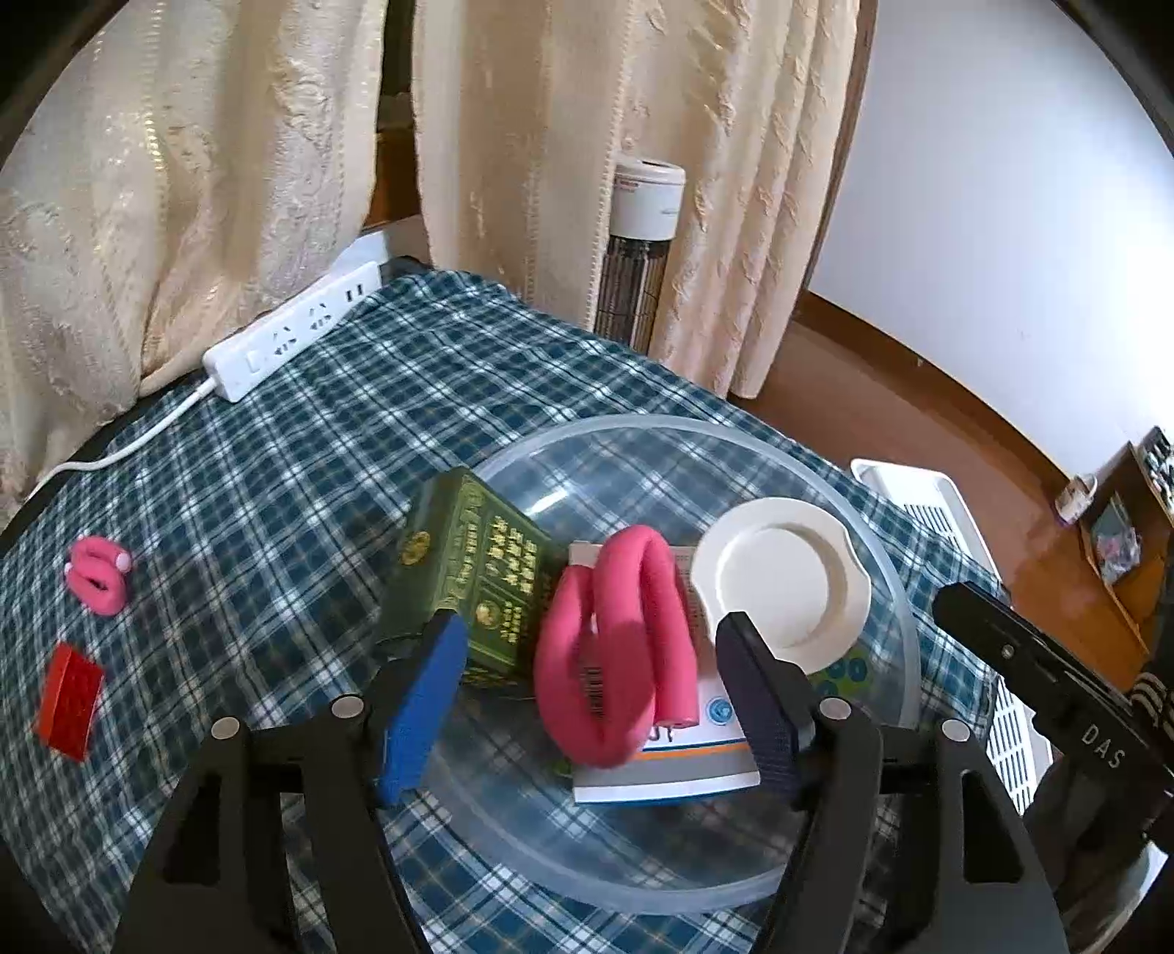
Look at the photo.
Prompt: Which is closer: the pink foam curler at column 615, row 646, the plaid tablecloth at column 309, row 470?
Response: the pink foam curler

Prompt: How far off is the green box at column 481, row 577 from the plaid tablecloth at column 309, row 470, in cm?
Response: about 16.7 centimetres

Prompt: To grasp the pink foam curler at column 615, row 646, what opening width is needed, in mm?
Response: about 52 millimetres

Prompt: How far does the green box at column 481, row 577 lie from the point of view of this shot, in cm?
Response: about 14.4 centimetres

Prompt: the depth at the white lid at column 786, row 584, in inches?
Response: about 5.8 inches

